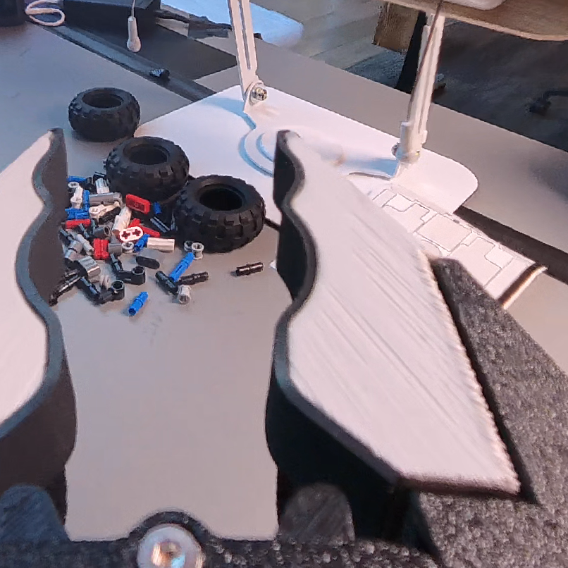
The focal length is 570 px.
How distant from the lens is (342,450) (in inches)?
2.86

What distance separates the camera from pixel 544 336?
33.7 centimetres

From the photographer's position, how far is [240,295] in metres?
0.318

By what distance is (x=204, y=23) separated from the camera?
636 mm

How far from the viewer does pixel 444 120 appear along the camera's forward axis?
1.723 ft

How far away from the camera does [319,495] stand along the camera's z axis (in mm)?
66

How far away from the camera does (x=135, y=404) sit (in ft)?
0.842
